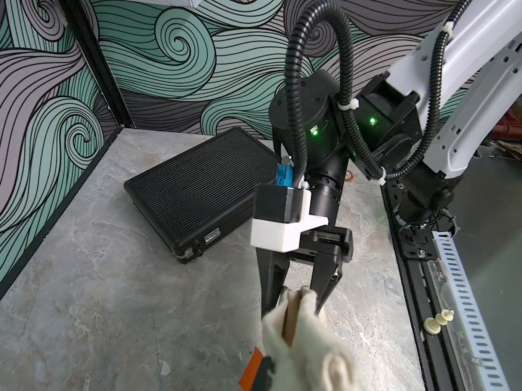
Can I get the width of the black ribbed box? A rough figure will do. 0.29 meters or so.
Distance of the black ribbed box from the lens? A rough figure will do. I'd estimate 0.50 meters.
